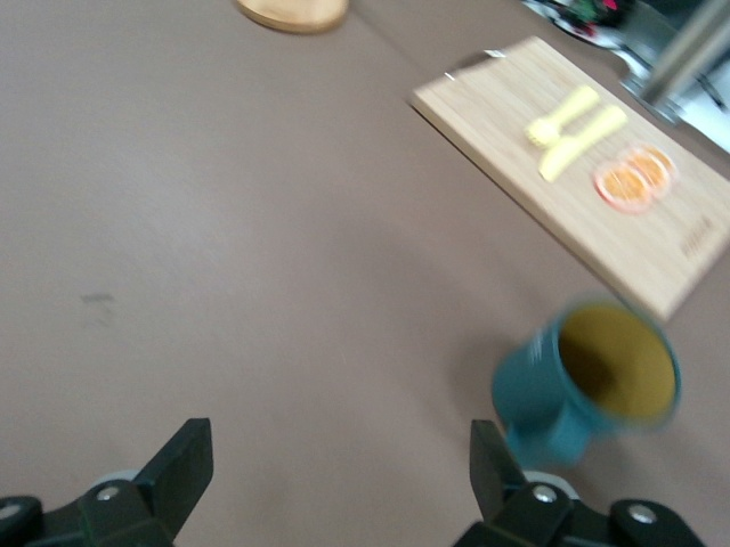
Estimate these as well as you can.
Relative to the fingertips, is the cutting board at pixel [653, 255] or the cup at pixel [597, 375] nearer? Answer in a sentence.
=> Pretty sure it's the cup.
